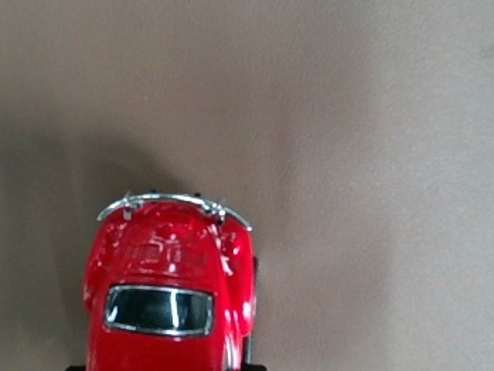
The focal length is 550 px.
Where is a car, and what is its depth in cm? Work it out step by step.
Position in the image: (170, 302)
Endpoints: (88, 356), (245, 356)
Size in the image = 245 - 88 = 157 px
True size: about 3.8 cm
Distance = focal length * true size / size in the image = 550 * 3.8 / 157 = 13.3 cm
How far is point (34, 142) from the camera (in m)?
0.152
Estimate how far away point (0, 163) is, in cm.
15.5
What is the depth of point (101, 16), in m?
0.141
